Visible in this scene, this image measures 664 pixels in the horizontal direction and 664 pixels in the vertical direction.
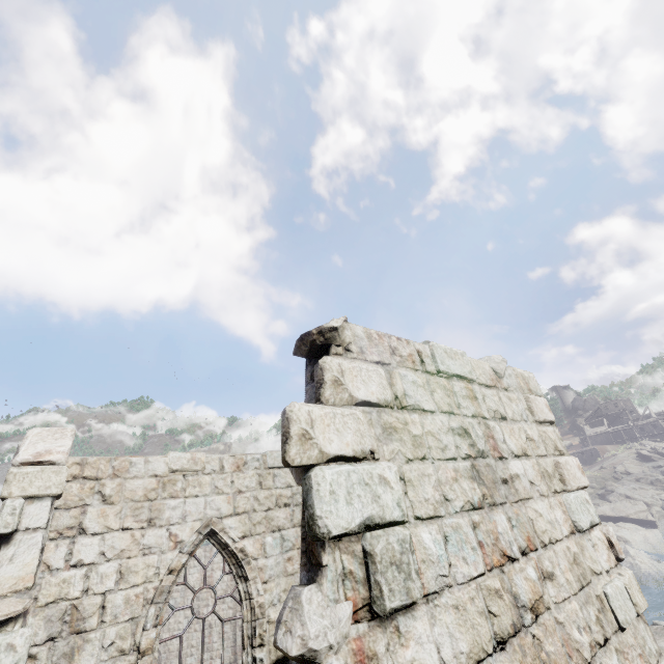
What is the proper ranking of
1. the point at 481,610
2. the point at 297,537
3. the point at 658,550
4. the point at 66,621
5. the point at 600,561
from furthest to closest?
the point at 658,550 → the point at 297,537 → the point at 66,621 → the point at 600,561 → the point at 481,610

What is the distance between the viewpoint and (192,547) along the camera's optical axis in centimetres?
611

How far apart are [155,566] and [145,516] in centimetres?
83

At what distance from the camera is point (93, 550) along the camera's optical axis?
5309mm

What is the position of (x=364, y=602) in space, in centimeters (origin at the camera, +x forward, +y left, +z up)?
(186, -18, -151)

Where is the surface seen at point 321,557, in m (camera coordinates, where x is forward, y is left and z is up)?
(1.89, 0.06, -1.28)

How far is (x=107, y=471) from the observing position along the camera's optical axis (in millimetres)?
5875

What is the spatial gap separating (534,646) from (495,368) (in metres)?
2.73

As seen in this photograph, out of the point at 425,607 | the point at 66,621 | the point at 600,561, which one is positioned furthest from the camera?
the point at 66,621

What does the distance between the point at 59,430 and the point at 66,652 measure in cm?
311

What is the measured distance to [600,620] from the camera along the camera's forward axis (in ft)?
10.5

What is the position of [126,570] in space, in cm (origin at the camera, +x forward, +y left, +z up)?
(543, 337, -389)

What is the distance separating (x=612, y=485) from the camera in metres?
45.2

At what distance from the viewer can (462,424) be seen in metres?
3.32

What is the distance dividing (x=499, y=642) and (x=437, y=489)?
102 cm

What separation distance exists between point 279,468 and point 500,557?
5.94 metres

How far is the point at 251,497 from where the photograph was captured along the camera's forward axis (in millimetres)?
7176

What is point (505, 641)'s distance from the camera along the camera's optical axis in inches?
92.6

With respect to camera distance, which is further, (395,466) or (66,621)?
(66,621)

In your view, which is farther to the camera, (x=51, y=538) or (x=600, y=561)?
(x=51, y=538)

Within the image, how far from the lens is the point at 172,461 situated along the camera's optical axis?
21.5 ft

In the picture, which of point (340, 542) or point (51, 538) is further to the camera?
point (51, 538)

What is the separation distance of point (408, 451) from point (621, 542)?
49.7m
